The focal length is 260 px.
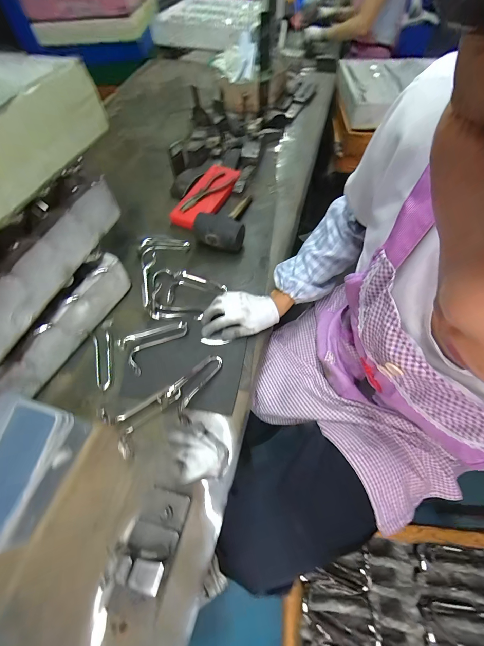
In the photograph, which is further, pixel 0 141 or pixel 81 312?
pixel 81 312

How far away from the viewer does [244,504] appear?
325 millimetres

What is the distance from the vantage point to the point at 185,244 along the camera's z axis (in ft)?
2.158

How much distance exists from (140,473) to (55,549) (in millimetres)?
146

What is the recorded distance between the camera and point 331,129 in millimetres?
1333

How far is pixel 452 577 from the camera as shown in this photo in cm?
45.1

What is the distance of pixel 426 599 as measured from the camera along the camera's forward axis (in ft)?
1.365

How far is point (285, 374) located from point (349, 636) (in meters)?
0.402

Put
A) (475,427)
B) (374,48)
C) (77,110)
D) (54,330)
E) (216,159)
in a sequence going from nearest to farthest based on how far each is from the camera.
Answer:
(475,427)
(77,110)
(54,330)
(216,159)
(374,48)

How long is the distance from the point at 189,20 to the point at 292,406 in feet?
7.365

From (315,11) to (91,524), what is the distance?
8.928ft

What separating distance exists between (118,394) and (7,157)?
36.3cm

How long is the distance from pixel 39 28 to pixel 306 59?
57.71 inches

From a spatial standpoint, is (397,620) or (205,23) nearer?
(397,620)

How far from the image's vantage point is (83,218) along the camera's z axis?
43.5 cm

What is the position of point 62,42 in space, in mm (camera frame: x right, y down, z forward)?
(-1040, -1622, 1512)

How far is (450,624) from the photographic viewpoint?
0.404m

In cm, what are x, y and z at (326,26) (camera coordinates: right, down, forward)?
(52.3, -184.2, 162.3)

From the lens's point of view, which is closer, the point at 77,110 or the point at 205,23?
the point at 77,110

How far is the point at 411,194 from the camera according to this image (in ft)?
0.720

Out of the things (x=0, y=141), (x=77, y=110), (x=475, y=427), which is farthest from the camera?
(x=77, y=110)

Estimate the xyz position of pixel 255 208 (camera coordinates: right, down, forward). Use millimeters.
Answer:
(38, -320, 731)

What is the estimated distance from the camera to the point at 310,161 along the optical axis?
2.959ft
